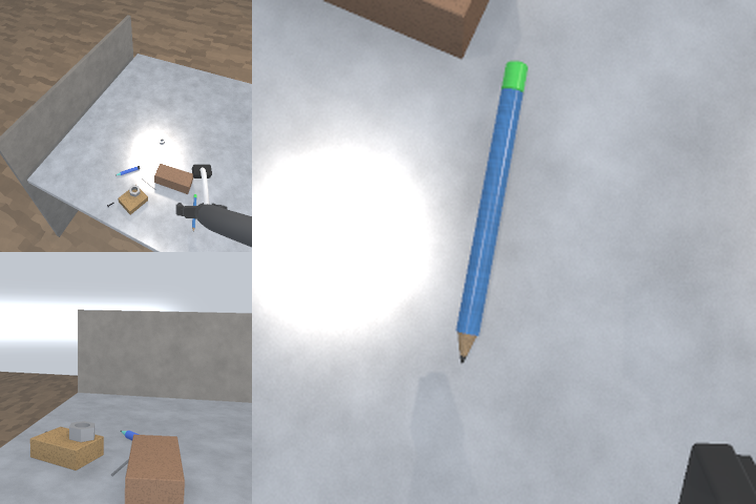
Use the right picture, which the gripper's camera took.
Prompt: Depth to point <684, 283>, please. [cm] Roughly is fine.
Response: Somewhere near 33cm.

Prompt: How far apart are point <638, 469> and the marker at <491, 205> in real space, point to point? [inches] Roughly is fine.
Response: About 5in.

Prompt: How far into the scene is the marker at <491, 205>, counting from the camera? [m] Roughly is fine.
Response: Around 0.32m.

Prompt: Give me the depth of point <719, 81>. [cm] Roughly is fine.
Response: Roughly 34cm.

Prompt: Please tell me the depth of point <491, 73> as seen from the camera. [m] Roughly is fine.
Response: Approximately 0.33m.

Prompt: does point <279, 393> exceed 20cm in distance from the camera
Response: yes

